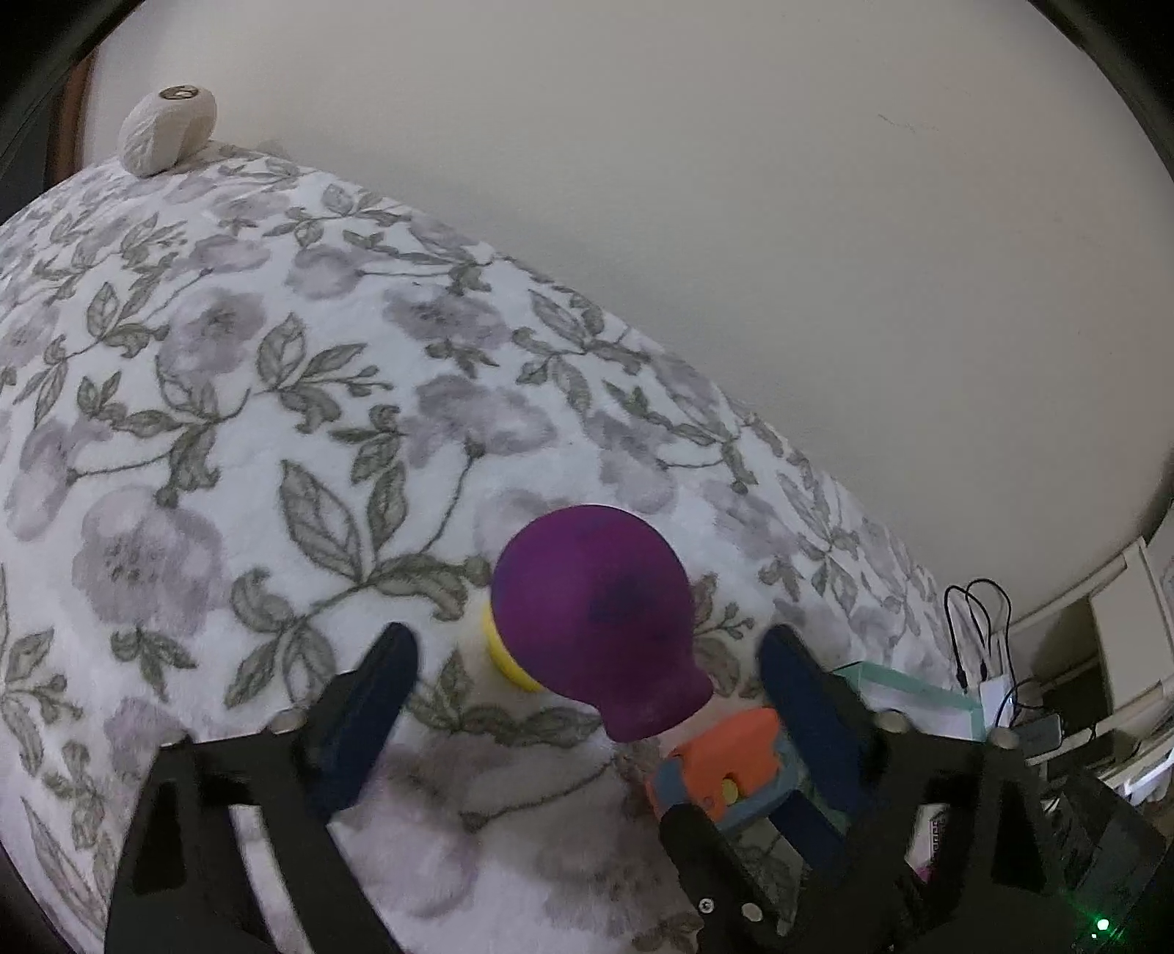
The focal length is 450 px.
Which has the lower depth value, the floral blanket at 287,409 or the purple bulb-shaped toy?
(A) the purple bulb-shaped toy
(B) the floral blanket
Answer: (A) the purple bulb-shaped toy
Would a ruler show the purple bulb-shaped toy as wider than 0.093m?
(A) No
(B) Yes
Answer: (A) No
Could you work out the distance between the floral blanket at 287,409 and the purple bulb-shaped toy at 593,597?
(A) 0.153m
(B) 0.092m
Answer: (A) 0.153m
